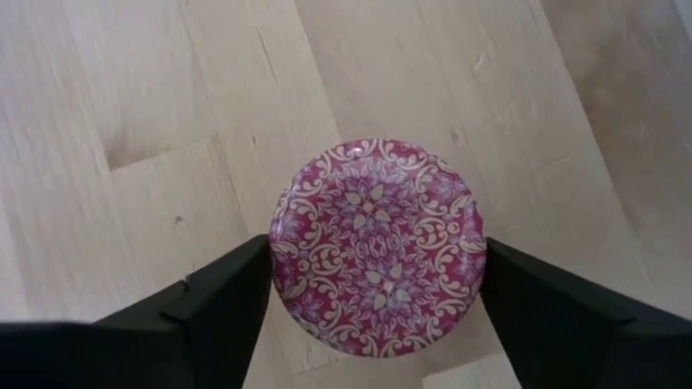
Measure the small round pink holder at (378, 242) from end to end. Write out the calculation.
Actual span ≈ 6.1 cm
Edges: (367, 139), (389, 355)
Span in the image = √((389 − 367)² + (355 − 139)²) = 217 px
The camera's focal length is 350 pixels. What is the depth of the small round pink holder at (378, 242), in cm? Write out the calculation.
Distance from the camera = focal length × actual span ÷ span in the image = 350 × 6.1 ÷ 217 = 9.8 cm
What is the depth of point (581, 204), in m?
0.134
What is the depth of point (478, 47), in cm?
14.1
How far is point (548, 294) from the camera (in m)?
0.073
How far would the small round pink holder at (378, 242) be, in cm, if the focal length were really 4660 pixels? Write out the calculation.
Distance from the camera = focal length × actual span ÷ span in the image = 4660 × 6.1 ÷ 217 = 131.0 cm
